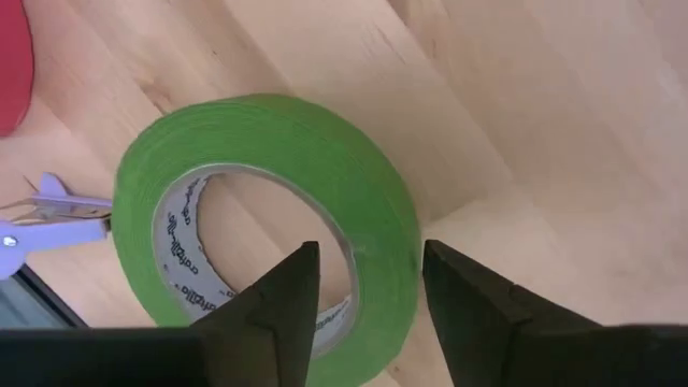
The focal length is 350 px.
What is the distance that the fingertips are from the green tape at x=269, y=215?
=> 56 millimetres
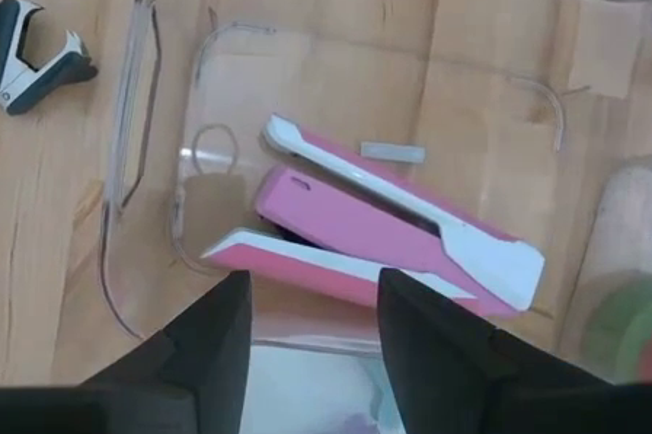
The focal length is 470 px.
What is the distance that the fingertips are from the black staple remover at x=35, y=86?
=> 204 millimetres
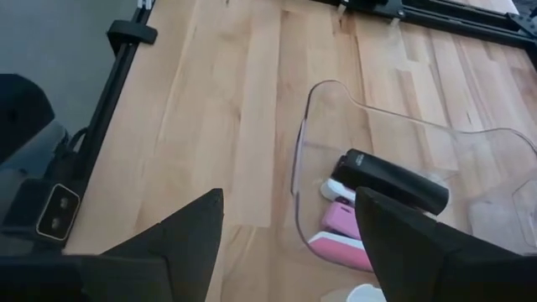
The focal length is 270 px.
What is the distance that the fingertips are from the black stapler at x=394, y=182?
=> 228 millimetres
